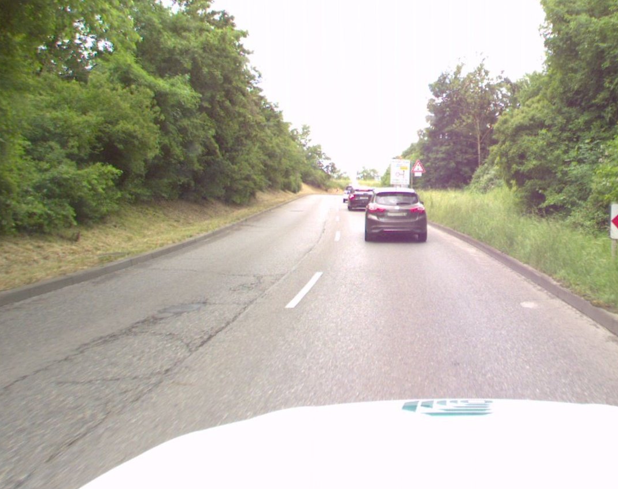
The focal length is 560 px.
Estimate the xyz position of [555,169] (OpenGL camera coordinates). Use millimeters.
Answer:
(7259, 2127, -15294)

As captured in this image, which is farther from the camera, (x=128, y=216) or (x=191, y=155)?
(x=191, y=155)

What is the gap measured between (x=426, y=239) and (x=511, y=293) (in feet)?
26.0

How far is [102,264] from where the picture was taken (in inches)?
440

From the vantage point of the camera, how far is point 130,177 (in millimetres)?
18475

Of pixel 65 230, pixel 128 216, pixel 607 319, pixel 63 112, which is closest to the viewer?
pixel 607 319

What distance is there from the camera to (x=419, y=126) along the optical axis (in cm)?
6591

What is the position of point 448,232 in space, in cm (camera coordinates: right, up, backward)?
(472, 34, -1832)

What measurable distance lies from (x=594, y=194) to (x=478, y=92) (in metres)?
38.6

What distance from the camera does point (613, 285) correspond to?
19.9 ft

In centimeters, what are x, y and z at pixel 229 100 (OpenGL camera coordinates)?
(-293, 564, -2299)

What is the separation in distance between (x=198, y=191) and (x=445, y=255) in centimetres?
1543

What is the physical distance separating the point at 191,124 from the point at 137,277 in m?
11.0

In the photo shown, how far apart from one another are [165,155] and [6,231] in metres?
8.57

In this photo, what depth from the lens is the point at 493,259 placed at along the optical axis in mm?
11527

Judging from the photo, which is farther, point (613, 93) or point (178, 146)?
point (178, 146)

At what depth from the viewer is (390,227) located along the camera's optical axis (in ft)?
49.6

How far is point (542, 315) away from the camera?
638cm

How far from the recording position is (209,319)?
7035 millimetres

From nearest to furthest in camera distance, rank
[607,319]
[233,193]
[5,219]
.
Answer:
1. [607,319]
2. [5,219]
3. [233,193]

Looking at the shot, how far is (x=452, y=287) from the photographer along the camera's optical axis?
854 centimetres

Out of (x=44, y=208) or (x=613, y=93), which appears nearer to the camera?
(x=44, y=208)

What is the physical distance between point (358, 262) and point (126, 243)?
20.9 ft
